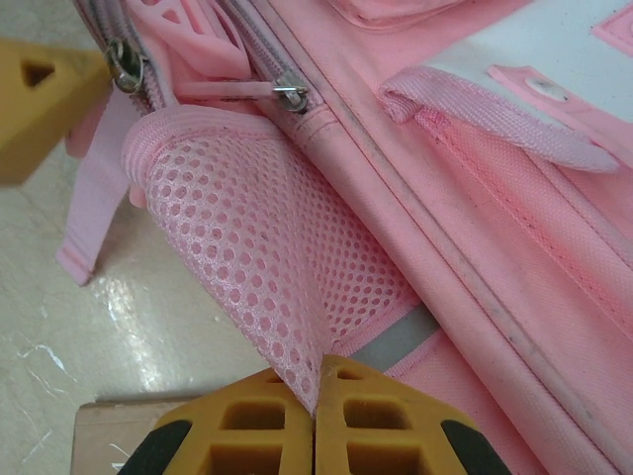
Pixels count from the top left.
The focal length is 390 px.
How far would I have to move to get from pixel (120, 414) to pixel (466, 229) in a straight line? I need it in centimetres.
19.4 cm
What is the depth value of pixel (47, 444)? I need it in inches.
8.3 in
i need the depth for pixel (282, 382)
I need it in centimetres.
7.7 cm
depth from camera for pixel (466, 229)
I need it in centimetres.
10.6 cm
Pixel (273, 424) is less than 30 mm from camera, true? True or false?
False
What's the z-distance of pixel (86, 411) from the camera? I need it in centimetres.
20.3 cm
